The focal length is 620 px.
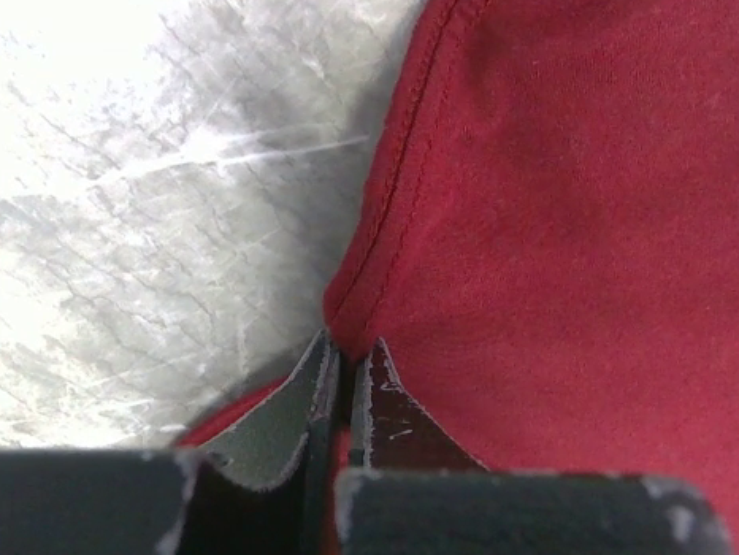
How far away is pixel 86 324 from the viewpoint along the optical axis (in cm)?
16.3

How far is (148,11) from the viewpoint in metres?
0.13

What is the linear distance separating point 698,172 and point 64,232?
16.3 cm

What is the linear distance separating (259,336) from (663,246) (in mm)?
116

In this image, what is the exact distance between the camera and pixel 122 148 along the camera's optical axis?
0.14 metres

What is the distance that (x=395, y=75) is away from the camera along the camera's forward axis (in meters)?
0.14

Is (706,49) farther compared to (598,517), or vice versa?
(706,49)

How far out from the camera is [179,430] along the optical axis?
7.34 inches

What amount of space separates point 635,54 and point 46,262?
0.15 metres

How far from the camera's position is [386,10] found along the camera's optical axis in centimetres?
13.7

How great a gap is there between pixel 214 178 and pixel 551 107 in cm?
8.3

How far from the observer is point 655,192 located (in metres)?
0.16

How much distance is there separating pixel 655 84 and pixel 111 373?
0.528 ft

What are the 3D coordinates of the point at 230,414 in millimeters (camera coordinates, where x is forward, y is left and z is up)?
(183, 41, -40)

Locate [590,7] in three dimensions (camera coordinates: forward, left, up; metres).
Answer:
(0.140, -0.051, 0.062)

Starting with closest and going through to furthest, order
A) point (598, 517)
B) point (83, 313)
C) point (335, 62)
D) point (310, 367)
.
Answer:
point (598, 517), point (310, 367), point (335, 62), point (83, 313)

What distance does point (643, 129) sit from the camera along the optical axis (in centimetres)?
15.5

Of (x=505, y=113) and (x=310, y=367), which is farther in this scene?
(x=505, y=113)

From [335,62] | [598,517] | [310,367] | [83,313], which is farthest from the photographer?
[83,313]

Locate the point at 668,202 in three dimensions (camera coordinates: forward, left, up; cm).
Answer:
(16.6, -8.1, 2.0)

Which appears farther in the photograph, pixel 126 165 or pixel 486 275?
pixel 486 275

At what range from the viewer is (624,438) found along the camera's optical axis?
209mm

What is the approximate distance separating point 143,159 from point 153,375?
0.06 metres
